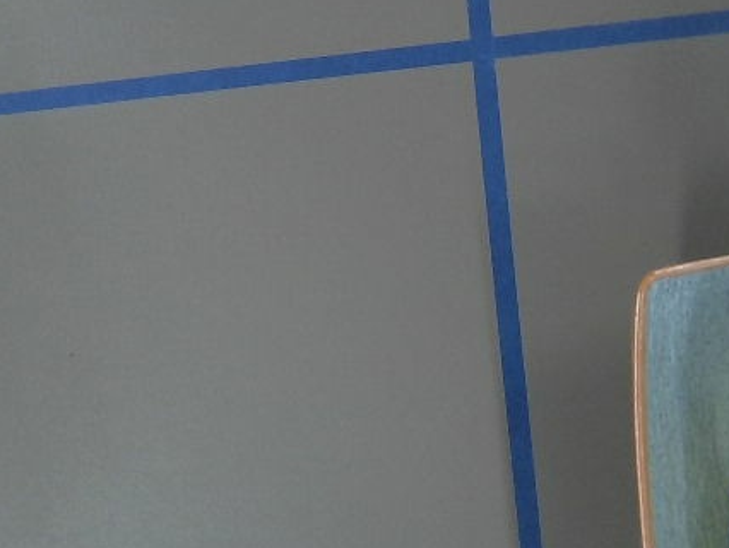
The scene depth at the spot at (120, 192) is 0.378 metres.
The spot at (158, 69) is at a depth of 0.371 metres.
The spot at (644, 43) is at a depth of 0.353 metres.
The 3D distance between the spot at (572, 197) and the spot at (120, 192) comes to 0.212 metres.
The spot at (490, 184) is at a depth of 0.364 metres.
